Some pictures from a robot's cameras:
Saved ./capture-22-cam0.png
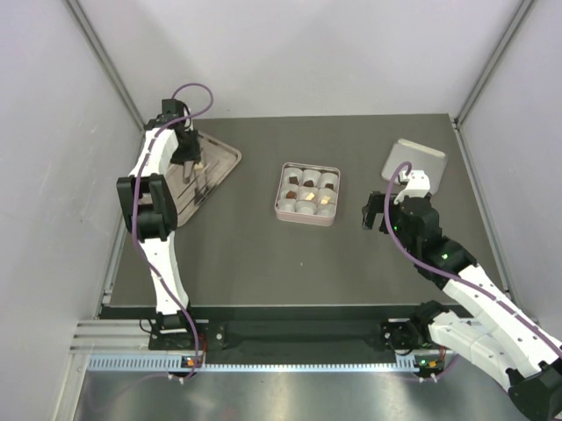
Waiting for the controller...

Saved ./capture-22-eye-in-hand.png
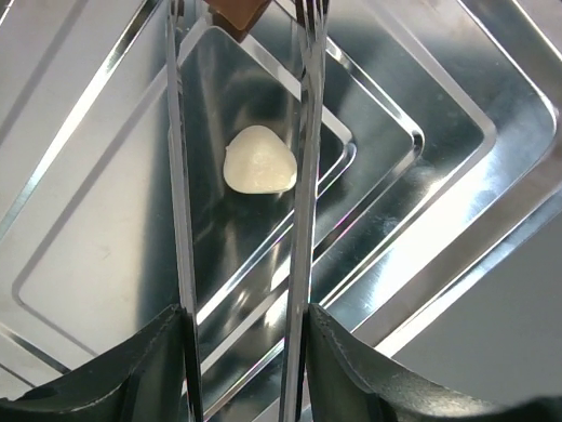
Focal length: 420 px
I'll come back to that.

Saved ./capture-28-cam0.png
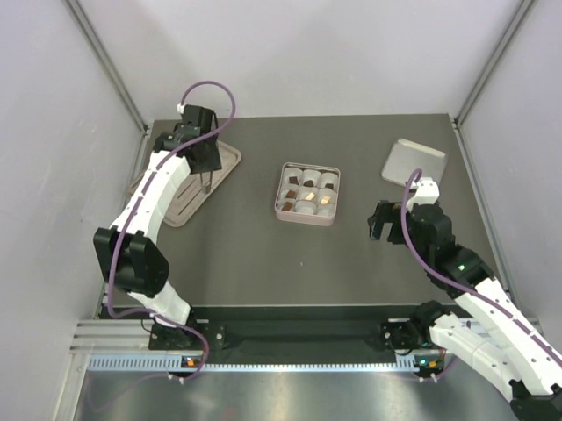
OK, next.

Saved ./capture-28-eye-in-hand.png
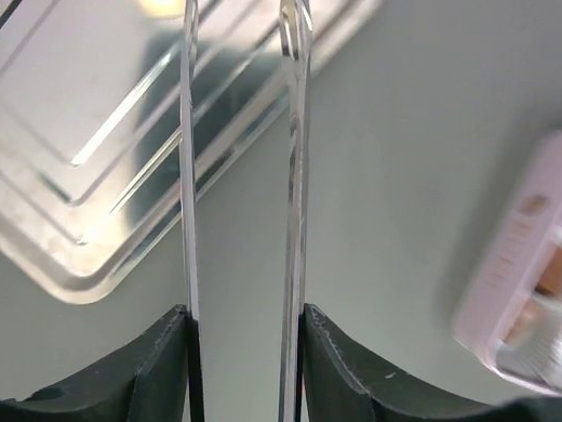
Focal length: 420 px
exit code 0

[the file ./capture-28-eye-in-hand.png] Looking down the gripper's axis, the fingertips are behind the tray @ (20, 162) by 0.189 meters.
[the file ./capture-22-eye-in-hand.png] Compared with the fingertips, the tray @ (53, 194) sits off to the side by 0.094 meters left.
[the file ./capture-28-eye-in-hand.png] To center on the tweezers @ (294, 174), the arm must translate right.
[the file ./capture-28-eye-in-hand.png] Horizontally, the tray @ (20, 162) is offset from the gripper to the left.
